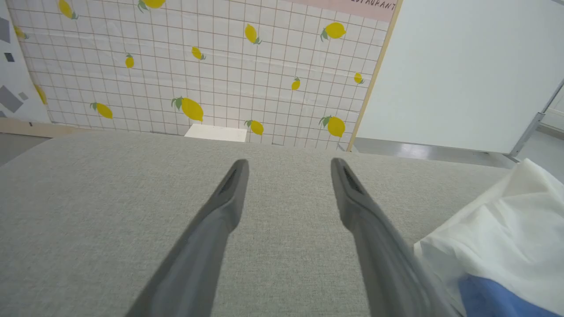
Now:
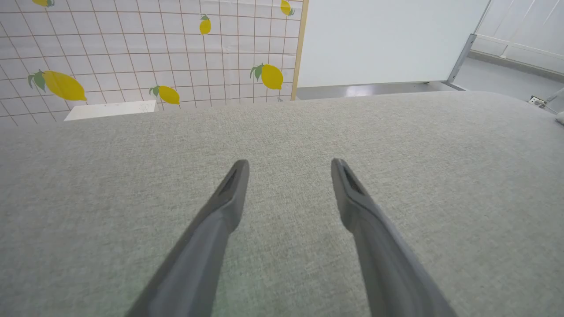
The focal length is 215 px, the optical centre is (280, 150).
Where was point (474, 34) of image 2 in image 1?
[542, 113]
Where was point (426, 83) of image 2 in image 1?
[487, 153]
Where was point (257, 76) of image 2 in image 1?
[324, 124]
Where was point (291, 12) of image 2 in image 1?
[361, 81]
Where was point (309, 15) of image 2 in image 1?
[376, 82]
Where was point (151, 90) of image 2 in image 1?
[246, 122]
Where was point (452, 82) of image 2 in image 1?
[515, 156]
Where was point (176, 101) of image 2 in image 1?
[260, 133]
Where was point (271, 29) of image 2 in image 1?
[343, 92]
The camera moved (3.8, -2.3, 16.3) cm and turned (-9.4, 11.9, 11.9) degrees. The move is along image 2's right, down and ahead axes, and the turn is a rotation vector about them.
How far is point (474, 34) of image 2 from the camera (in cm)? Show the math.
In image 1: (542, 113)
Lens distortion: too large to triangulate
Estimated depth ≈ 115.7 cm
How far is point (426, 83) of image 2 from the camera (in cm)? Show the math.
In image 1: (487, 153)
Lens distortion: too large to triangulate
Estimated depth ≈ 133.1 cm
